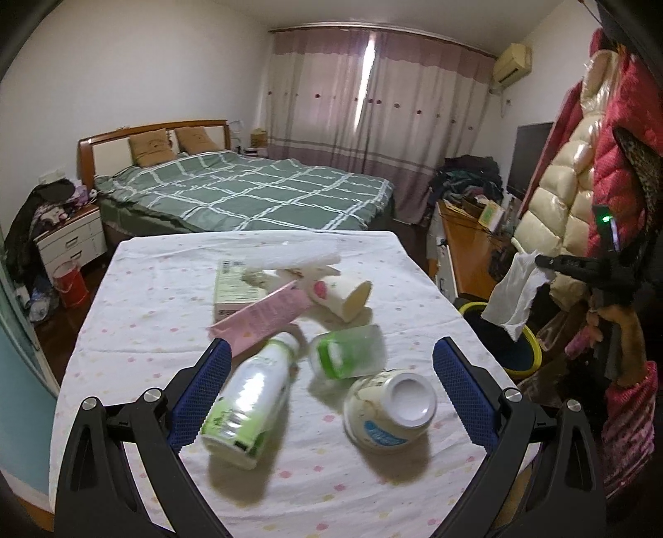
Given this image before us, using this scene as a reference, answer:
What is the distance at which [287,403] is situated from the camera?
9.52 inches

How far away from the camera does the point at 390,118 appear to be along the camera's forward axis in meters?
2.643

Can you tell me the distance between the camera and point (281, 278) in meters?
0.435

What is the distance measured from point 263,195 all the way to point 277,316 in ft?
4.287

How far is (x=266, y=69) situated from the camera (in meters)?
2.720

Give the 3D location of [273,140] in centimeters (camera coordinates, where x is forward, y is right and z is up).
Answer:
(318.6, -77.7, 187.0)

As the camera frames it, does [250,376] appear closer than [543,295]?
Yes

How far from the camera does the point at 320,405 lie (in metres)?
0.246

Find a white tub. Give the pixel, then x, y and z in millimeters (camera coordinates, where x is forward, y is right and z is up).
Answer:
(390, 410), at (188, 52, -115)

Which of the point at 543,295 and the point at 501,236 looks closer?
the point at 543,295

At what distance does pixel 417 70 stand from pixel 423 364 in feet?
11.032

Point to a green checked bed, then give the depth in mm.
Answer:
(249, 190), 1488 mm

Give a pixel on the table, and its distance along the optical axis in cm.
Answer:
(187, 265), 41.5 cm

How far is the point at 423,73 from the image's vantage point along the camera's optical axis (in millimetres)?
2224

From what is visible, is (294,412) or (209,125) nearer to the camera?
(294,412)

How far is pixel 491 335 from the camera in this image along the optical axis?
0.550 metres

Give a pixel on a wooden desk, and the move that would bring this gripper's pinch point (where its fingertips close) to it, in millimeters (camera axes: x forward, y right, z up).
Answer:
(468, 248), offset (1082, 749, 165)

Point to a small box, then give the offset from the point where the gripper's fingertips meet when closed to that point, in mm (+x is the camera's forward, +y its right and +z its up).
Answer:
(234, 286), offset (217, -134, 16)

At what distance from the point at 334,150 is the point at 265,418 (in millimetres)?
3339

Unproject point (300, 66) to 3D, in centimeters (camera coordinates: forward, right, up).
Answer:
(260.0, -37.8, 280.8)

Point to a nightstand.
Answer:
(71, 240)

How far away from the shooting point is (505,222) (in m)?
1.558

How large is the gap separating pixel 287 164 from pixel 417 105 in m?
1.770
